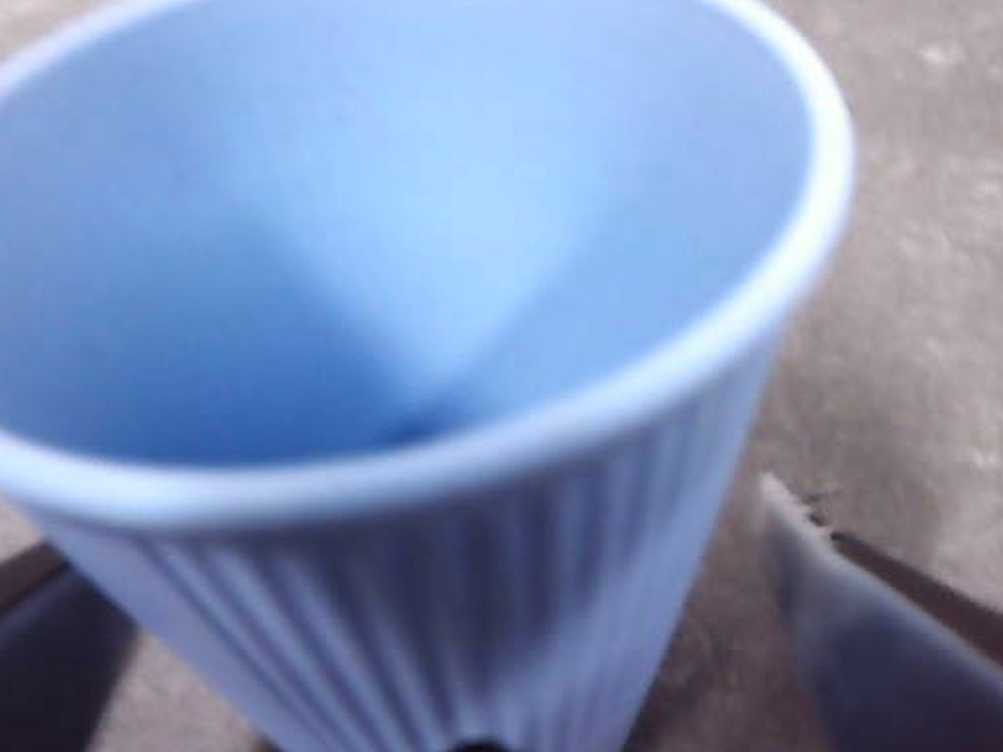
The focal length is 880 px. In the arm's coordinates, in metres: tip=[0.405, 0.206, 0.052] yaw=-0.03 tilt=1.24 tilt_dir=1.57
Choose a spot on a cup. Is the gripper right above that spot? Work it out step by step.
Cup: pixel (373, 271)
Spot straight below the gripper: (477, 641)
Gap right in the picture: about -0.013 m
Gap up in the picture: about 0.024 m
Picture right, in the arm's axes = (cos(yaw), sin(yaw)) = (cos(-0.03), sin(-0.03)) = (1.000, -0.030)
Picture up, in the arm's axes = (-sin(yaw), cos(yaw)) = (0.030, 1.000)
Move = gap right * picture right + gap up * picture up = -0.013 * (1.000, -0.030) + 0.024 * (0.030, 1.000) = (-0.012, 0.024) m
New position = tip + move = (0.405, 0.206) + (-0.012, 0.024) = (0.393, 0.230) m
Distance to move = sqrt((-0.012)^2 + 0.024^2) = 0.027 m
Lined up (within 0.02 m)? 0.027 >= 0.02, so no
